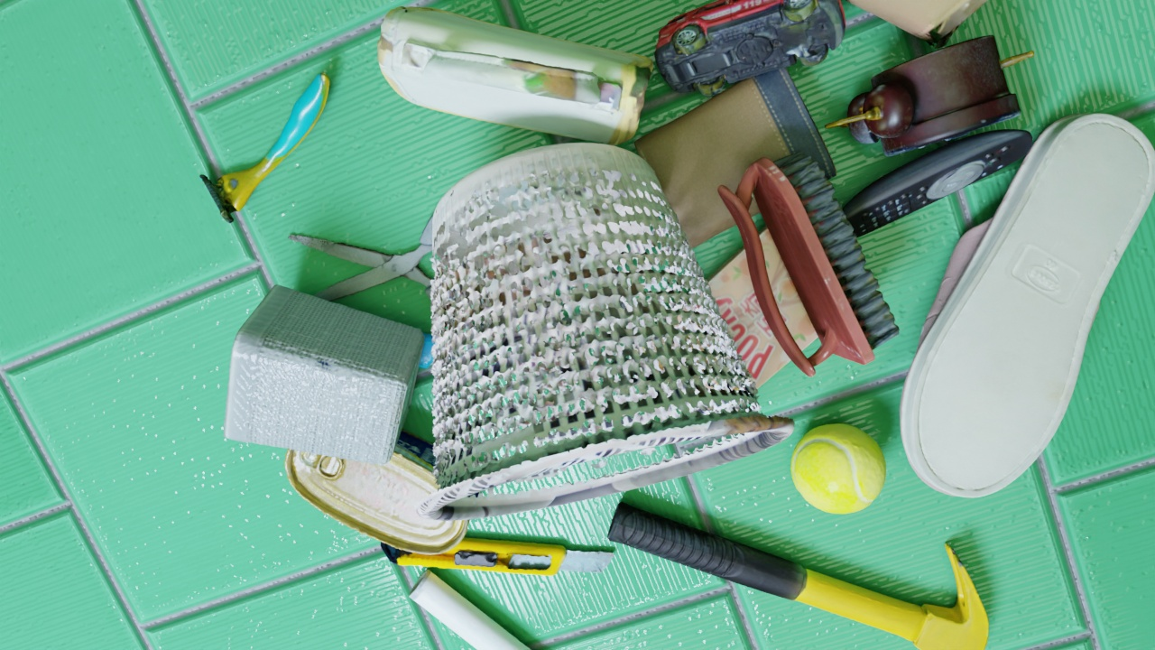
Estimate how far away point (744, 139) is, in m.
0.56
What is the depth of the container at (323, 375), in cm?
59.3
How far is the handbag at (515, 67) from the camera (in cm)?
50.6
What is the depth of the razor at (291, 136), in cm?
60.3
